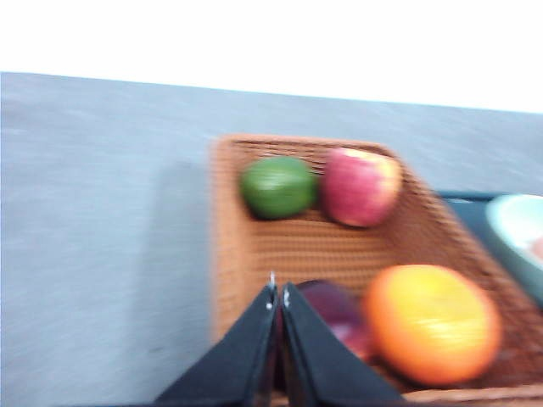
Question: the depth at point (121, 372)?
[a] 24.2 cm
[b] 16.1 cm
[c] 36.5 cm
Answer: [a] 24.2 cm

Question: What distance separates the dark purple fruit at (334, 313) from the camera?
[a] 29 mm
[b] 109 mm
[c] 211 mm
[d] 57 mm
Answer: [c] 211 mm

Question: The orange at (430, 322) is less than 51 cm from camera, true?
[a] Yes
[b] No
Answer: [a] Yes

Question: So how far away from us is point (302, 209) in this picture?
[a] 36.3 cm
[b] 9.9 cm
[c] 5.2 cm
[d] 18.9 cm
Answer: [a] 36.3 cm

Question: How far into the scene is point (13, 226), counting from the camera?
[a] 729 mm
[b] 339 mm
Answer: [b] 339 mm

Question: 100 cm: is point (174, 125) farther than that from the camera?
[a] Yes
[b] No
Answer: [b] No

